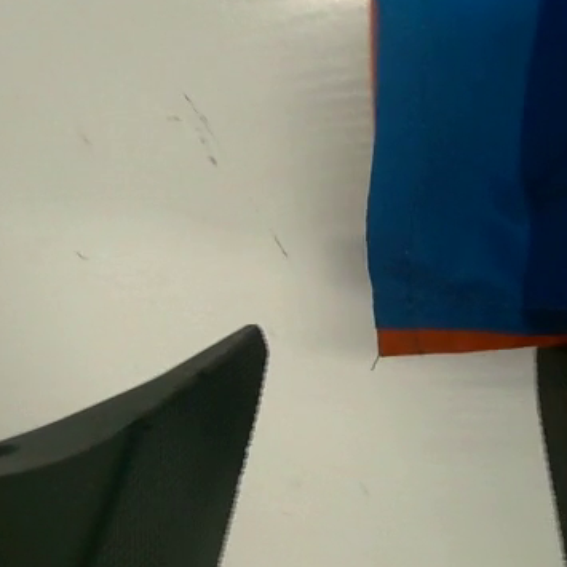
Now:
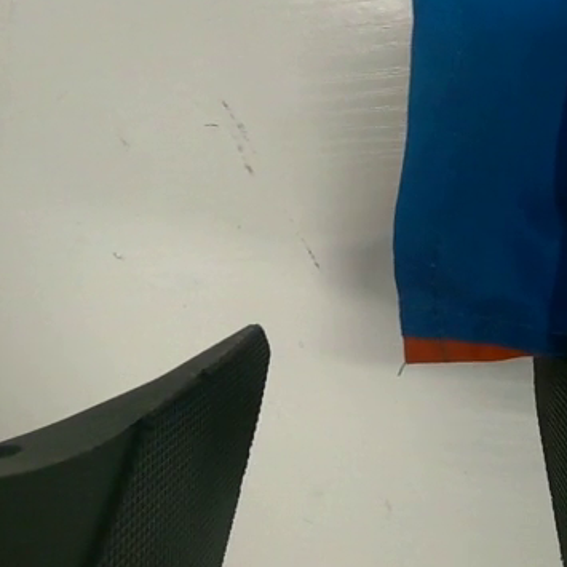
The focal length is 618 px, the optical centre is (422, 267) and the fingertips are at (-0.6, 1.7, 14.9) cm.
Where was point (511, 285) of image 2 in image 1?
[484, 268]
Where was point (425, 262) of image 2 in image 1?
[399, 251]
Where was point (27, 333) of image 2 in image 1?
out of view
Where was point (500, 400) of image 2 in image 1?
[472, 380]
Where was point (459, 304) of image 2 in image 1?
[433, 289]
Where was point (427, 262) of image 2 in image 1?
[400, 251]
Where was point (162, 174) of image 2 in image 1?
[125, 171]
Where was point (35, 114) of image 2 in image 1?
out of view
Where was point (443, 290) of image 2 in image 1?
[417, 276]
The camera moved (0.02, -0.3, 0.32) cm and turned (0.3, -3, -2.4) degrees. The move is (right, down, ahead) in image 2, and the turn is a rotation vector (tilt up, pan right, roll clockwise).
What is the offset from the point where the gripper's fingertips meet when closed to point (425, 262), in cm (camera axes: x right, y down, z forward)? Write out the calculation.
Match in image 1: (399, 251)
Lens distortion: small
With the camera's turn undone = (399, 251) rotated by (-0.3, 3, 2.4) degrees = (432, 254)
Shift in y = 254 − 262 = -8 px, too small to triangulate
Depth by eye ≈ 14.7 cm
Right of the camera = (x − centre x) × depth ÷ focal length = (425 − 422) × 14.7 ÷ 618 = 0.1 cm
Down from the camera = (y − centre y) × depth ÷ focal length = (262 − 267) × 14.7 ÷ 618 = -0.1 cm
Offset = (right, down, depth) − fingertips = (0.1, -0.1, 14.7) − (-0.6, 1.7, 14.9) = (0.7, -1.8, -0.2) cm
If I closed now, would that point be between the fingertips? maybe
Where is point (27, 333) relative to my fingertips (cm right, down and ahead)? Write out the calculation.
Match in image 1: out of view, so can't triangulate
Depth by eye ≈ 23.7 cm
Right of the camera ≈ -15.5 cm
Down from the camera ≈ 2.6 cm
Offset = (right, down, depth) − fingertips = (-15.5, 2.6, 23.7) − (-0.6, 1.7, 14.9) = (-14.9, 0.9, 8.8) cm
If I closed now, would that point be between the fingertips? no
